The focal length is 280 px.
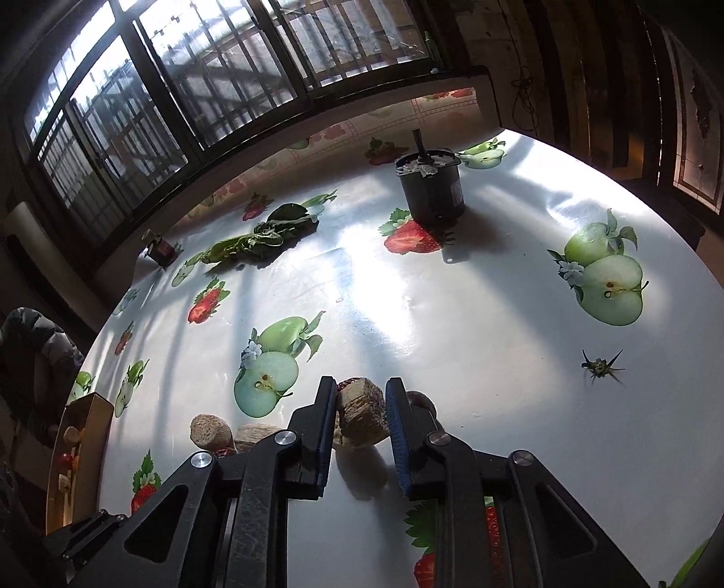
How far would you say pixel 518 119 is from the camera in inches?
33.47

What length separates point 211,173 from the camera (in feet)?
3.344

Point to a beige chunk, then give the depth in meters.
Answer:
[362,412], 0.109 meters

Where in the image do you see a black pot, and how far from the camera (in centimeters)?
(430,190), 22.3 centimeters

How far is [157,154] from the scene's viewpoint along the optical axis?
1.013m

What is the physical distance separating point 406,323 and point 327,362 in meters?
0.061

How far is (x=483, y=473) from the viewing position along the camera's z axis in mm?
65

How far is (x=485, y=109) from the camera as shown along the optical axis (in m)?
0.858

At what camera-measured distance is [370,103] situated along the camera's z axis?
0.853 m

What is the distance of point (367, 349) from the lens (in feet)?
0.607

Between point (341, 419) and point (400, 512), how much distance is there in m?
0.060

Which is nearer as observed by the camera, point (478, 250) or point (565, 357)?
point (565, 357)

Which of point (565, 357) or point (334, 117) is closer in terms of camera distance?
point (565, 357)

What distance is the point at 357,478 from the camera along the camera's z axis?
0.424ft

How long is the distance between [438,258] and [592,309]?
128mm

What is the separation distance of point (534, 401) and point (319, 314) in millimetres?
170

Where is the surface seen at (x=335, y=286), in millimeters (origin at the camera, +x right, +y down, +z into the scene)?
(-19, -23, 242)

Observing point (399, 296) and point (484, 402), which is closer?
point (484, 402)

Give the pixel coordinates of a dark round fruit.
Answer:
[421, 403]

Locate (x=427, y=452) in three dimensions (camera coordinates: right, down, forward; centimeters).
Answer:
(2.1, 4.2, 7.4)
